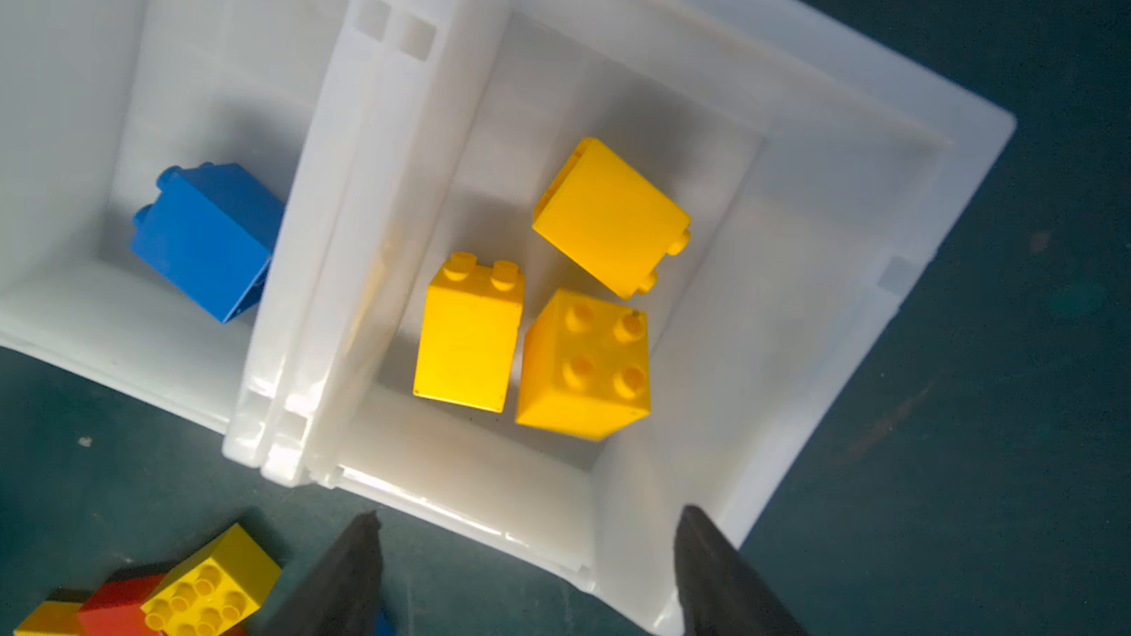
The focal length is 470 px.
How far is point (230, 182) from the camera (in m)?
0.163
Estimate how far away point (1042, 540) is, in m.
0.207
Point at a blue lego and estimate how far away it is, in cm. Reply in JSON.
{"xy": [205, 236], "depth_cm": 15.2}
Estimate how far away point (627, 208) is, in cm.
14.5
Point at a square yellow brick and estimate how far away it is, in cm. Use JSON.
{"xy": [210, 593], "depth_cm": 21.1}
